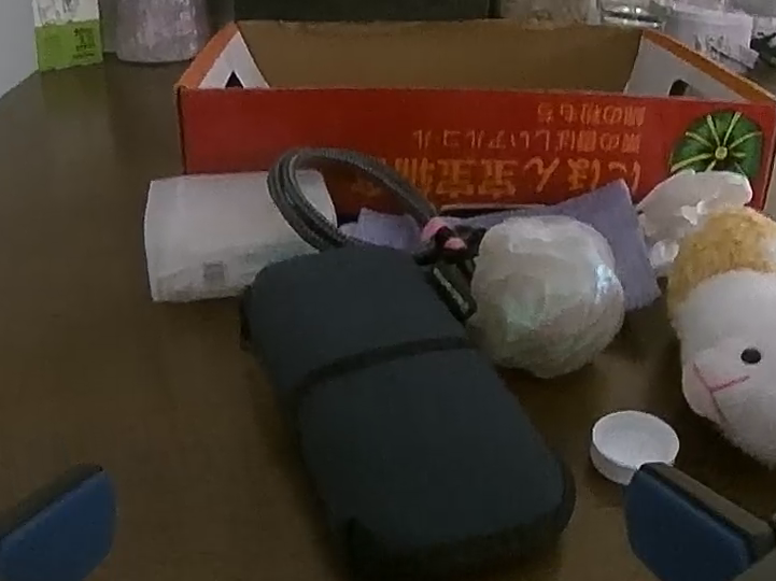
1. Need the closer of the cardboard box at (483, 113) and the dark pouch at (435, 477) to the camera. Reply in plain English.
The nearer to the camera, of the cardboard box at (483, 113) and the dark pouch at (435, 477), is the dark pouch.
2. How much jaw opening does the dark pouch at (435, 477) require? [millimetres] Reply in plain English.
The dark pouch at (435, 477) has a width of 69 millimetres.
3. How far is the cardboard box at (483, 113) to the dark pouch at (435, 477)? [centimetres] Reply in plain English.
Measured in 3D, the distance from the cardboard box at (483, 113) to the dark pouch at (435, 477) is 22.5 centimetres.
